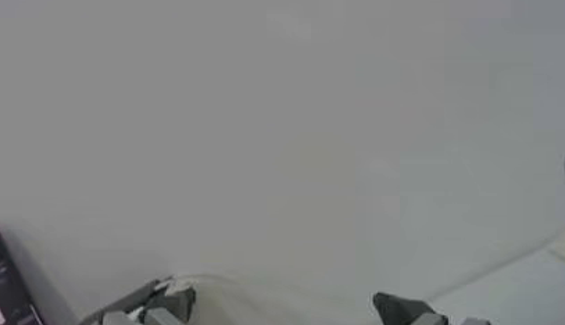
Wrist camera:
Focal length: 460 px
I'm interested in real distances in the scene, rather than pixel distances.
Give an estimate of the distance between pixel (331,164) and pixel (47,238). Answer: 48 centimetres
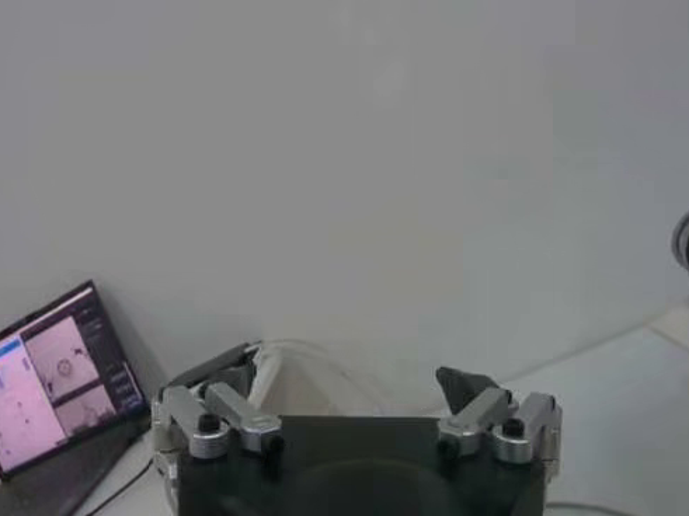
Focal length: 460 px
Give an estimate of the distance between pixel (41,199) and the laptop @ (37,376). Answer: 31 centimetres
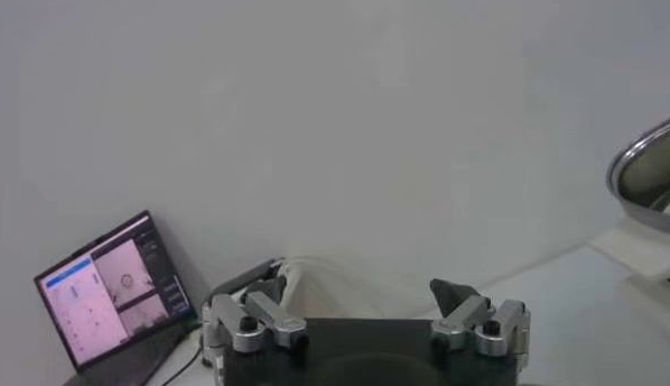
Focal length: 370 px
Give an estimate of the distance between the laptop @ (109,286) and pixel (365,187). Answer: 61 centimetres
